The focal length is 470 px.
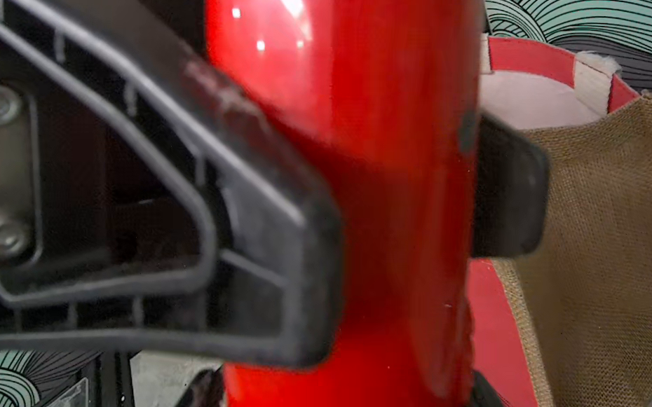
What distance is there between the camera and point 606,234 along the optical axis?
1.099 ft

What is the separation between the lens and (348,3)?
0.048 metres

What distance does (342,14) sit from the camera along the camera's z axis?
49 millimetres

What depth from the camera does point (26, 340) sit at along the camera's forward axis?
0.079 m

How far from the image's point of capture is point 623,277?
356mm

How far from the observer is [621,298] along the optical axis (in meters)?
0.365

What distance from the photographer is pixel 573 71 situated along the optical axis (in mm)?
339

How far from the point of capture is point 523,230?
8.3 centimetres
